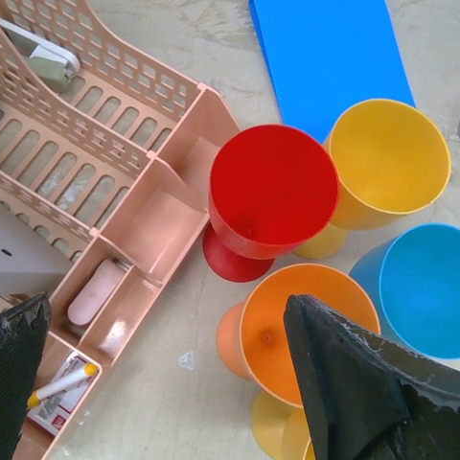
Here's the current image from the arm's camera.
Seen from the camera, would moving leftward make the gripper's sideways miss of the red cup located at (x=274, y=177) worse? yes
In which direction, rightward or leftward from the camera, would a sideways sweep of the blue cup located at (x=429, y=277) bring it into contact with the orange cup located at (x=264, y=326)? leftward
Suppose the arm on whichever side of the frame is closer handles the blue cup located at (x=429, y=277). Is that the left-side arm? no
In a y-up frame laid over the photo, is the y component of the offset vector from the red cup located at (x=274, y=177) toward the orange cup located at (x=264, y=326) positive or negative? negative
